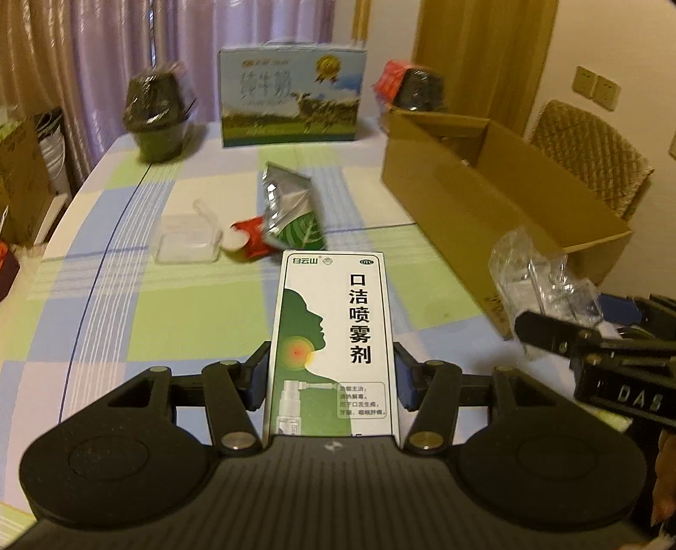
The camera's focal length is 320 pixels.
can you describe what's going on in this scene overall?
a black gripper is holding a slim box with chinese writing over a table with a checkered cover. other packages are spread across the table, including an open cardboard box on the right and a foil bag in the middle. there are shiny curtains in the background.

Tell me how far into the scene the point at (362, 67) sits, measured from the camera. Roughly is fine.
Around 0.52 metres.

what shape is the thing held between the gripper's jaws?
it's a flat rectangular box.

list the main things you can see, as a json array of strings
["gripper", "white and green box", "open cardboard box", "foil bag", "red packet", "clear plastic container", "milk carton box", "clear plastic wrapper", "table", "chair", "curtains", "wall sockets"]

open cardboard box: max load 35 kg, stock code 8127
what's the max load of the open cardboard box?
the open cardboard box has a max load of 35 kg.

